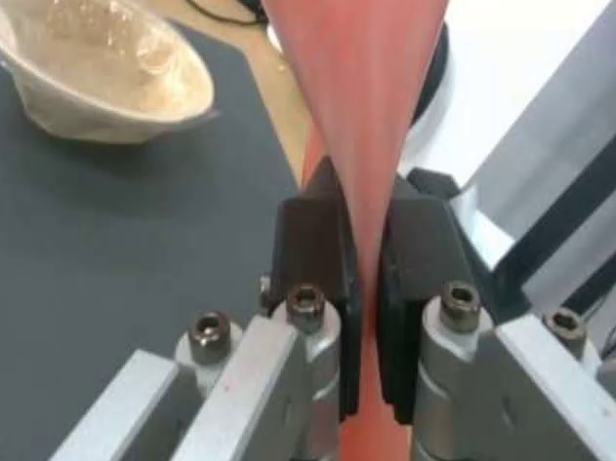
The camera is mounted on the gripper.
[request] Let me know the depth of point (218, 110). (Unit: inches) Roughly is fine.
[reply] It's about 24 inches away.
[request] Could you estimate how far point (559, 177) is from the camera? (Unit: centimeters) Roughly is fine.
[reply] 83 centimeters.
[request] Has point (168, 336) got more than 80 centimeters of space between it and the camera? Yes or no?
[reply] no
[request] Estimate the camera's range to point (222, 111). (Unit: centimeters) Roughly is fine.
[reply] Around 63 centimeters.
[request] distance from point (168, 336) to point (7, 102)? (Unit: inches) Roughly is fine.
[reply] Just about 8 inches.
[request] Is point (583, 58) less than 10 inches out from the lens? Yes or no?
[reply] no
